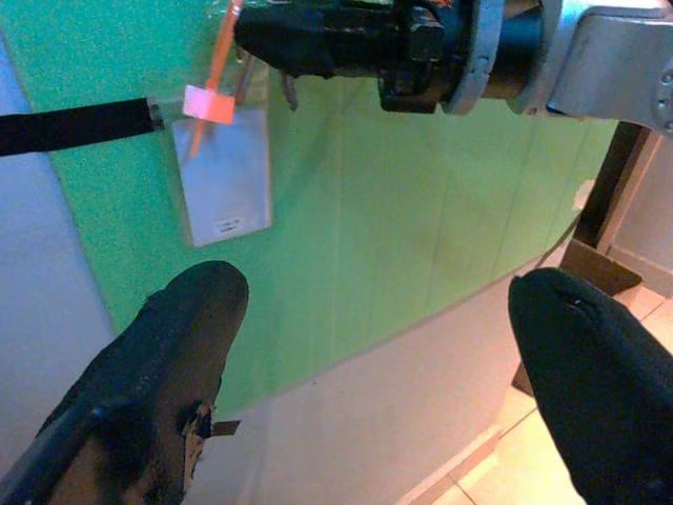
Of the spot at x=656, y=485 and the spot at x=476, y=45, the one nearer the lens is the spot at x=656, y=485.
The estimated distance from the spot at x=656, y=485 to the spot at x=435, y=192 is 350 mm.
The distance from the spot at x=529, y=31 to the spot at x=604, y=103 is 45 mm.
